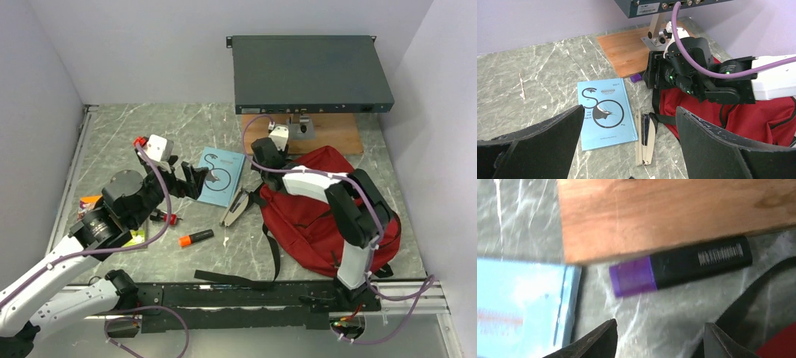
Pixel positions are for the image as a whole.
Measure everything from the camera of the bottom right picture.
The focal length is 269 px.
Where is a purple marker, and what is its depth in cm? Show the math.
Pixel: (681, 264)
Endpoints: (611, 282), (750, 248)
Span in pixels = √((750 - 611)² + (282 - 248)²) = 143 px
True span ≈ 10.6 cm
Depth = focal length · true span / span in pixels = 269 · 10.6 / 143 = 19.9 cm
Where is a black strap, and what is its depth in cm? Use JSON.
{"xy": [749, 302], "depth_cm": 20.1}
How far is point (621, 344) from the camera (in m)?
0.207
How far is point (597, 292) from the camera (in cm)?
21.5
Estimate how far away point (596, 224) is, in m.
0.209
